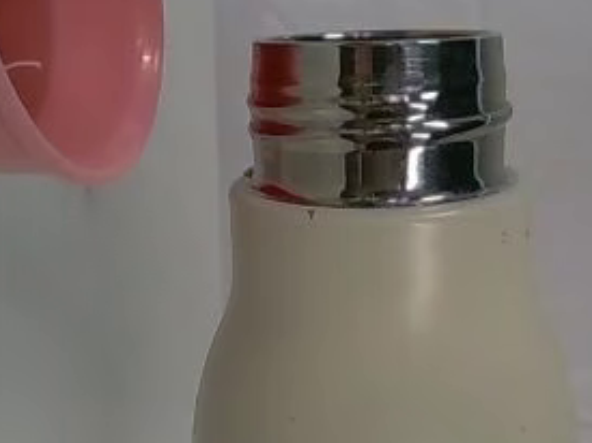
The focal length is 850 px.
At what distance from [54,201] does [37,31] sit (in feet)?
0.387

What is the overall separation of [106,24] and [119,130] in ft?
0.086

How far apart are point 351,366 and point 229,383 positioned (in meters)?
0.023

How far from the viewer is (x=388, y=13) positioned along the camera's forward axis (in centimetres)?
54.2

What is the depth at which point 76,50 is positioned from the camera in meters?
0.166

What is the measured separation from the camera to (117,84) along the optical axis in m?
0.161

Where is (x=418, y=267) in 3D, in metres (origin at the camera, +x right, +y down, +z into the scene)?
(0.018, 0.007, 0.122)

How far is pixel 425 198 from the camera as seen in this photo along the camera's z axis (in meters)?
0.122

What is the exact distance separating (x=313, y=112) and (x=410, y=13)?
0.437m

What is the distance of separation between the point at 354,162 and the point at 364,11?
44.3 cm

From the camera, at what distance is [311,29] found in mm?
553

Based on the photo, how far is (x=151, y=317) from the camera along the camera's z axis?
1.139 feet

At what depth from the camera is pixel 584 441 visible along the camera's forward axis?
49.0 cm

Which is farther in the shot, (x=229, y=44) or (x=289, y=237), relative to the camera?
(x=229, y=44)

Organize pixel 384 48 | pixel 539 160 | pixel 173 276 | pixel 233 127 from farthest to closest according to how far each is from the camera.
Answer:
pixel 539 160 > pixel 233 127 > pixel 173 276 > pixel 384 48

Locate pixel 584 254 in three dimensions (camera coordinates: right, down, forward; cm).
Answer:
(17.4, 2.0, 50.1)

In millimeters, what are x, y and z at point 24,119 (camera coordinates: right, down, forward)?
(-38, -14, 124)

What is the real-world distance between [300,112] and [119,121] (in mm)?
45

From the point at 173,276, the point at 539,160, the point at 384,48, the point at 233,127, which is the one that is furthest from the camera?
the point at 539,160

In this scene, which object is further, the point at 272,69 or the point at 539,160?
the point at 539,160

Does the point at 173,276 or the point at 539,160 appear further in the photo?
the point at 539,160

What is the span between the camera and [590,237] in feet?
1.643

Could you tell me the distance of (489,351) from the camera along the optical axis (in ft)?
0.417
